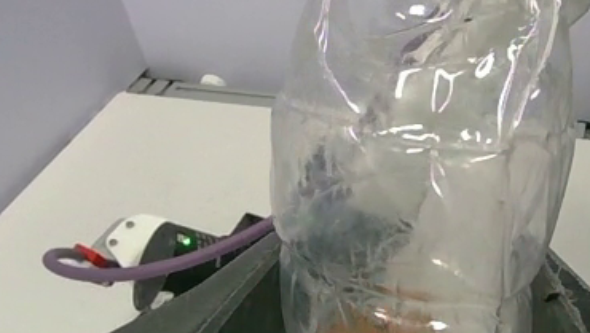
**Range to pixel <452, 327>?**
About 10.3 cm.

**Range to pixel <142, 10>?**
About 104.7 cm.

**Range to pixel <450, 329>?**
About 10.3 cm.

